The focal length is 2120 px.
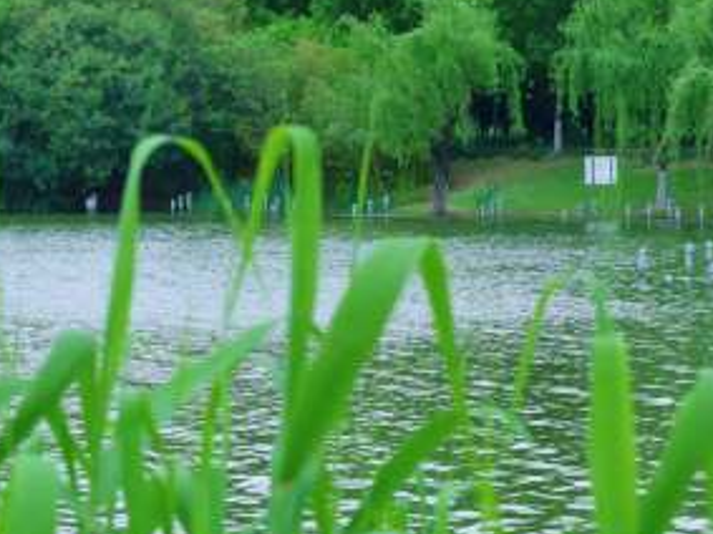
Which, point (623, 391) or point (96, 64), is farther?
point (96, 64)

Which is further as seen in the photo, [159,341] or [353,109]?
[353,109]

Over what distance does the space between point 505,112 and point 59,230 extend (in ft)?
79.7

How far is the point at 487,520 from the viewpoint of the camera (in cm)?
290

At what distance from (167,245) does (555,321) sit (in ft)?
59.2

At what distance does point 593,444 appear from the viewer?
80.5 inches

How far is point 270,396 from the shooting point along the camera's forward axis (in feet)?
63.5

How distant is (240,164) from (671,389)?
4891 cm

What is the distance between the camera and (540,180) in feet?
201

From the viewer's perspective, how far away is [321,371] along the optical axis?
2.00 metres

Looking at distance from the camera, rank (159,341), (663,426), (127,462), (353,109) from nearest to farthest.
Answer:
1. (127,462)
2. (663,426)
3. (159,341)
4. (353,109)

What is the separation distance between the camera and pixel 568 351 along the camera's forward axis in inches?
920

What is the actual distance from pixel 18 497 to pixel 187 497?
568mm

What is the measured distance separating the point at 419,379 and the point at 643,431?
382 cm

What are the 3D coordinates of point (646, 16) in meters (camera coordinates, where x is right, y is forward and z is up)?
(7.57, 54.97, 6.56)

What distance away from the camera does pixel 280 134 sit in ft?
7.02

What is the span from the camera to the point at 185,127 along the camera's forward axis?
64.0 metres

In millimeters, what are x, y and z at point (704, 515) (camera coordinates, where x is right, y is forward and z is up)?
(2148, 13036, -1537)

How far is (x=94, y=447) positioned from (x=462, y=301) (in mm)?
25603

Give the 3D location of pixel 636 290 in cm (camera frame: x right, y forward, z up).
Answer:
(396, 2984, -34)

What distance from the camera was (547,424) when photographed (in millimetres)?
17505

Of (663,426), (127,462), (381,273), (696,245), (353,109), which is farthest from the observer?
(353,109)

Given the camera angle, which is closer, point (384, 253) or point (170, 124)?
point (384, 253)
